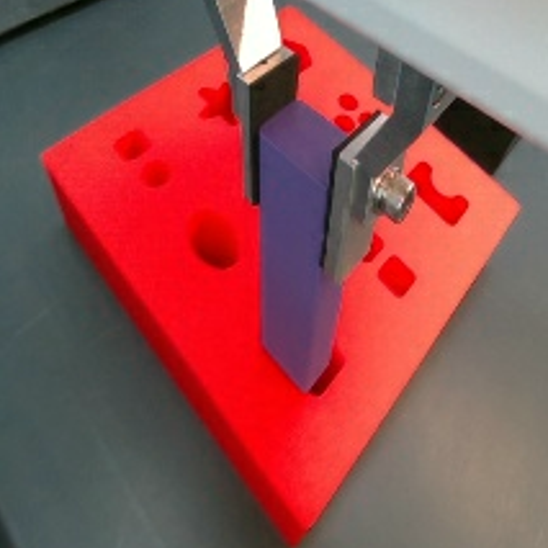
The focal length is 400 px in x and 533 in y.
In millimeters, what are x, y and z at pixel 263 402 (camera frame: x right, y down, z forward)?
(-5, 48, 198)

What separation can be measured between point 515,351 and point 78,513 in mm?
294

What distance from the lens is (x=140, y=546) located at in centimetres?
20.7

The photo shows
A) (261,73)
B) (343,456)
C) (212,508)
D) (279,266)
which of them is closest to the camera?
(261,73)

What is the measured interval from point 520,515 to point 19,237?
35.4cm

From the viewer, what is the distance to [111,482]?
219 millimetres

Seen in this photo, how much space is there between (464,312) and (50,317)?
0.287 metres

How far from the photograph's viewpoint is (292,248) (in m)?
0.147

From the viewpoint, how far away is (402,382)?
0.211m

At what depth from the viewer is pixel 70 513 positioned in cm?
21.0

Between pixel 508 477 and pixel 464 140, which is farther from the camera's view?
pixel 464 140

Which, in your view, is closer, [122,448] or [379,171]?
[379,171]

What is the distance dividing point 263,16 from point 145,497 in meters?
0.190

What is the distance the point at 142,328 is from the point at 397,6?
214 mm

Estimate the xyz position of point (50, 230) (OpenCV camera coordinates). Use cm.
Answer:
(-15.9, -2.3, 28.6)

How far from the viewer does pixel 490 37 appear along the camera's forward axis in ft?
0.211

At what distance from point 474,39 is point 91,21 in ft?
1.383

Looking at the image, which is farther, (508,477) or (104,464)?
(508,477)

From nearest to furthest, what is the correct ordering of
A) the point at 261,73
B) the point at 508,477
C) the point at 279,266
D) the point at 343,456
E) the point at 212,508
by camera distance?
1. the point at 261,73
2. the point at 279,266
3. the point at 343,456
4. the point at 212,508
5. the point at 508,477

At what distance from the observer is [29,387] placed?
9.32 inches

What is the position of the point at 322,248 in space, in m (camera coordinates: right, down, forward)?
(0.016, -0.006, 0.136)

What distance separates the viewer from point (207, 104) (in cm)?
28.8

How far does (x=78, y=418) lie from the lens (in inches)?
9.13
